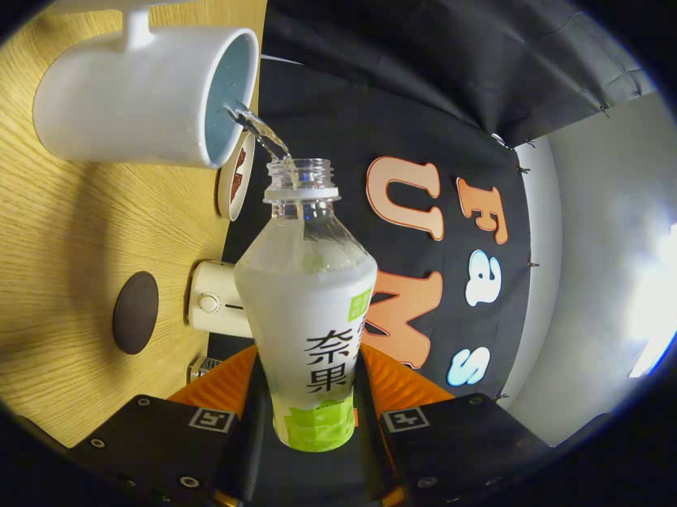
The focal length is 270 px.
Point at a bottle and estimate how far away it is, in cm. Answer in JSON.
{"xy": [307, 269], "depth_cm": 8.3}
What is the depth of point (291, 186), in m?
0.09
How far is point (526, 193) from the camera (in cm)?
90.2
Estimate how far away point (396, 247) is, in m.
0.68
